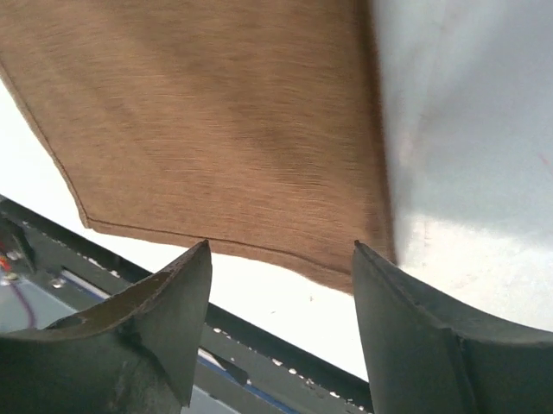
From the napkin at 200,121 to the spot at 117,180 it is 9.8 cm.
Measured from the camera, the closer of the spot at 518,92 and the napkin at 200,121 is the spot at 518,92.
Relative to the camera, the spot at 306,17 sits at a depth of 12.8 cm.
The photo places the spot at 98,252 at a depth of 33.7 cm.
